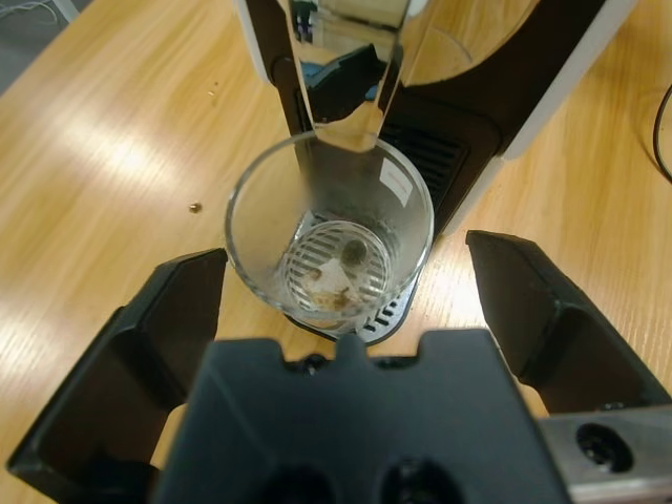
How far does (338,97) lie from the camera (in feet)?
0.233

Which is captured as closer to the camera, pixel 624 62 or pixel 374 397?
pixel 374 397

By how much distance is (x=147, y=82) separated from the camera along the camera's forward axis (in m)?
0.271

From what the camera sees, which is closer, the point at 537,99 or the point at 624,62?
the point at 537,99

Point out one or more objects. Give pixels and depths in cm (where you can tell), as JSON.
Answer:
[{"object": "chrome spout", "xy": [347, 75], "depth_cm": 6.6}, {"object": "clear glass", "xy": [329, 236]}]

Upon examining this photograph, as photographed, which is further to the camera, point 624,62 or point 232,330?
point 624,62

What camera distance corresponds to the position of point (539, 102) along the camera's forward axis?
8.8 centimetres

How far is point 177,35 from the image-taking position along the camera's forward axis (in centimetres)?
28.9

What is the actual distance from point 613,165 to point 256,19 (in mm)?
276

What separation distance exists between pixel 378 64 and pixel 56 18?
2.334 m

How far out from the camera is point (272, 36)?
9.7 centimetres

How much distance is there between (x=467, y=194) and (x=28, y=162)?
0.337 meters

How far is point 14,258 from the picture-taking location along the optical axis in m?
0.222

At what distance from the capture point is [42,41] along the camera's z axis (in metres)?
1.402

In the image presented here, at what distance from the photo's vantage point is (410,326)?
20.3 cm

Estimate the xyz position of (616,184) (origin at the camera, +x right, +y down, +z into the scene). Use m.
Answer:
(0.207, -0.067, 0.232)

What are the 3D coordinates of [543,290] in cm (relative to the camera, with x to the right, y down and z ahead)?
(5.1, 0.5, 7.9)

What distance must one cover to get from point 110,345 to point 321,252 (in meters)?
0.127
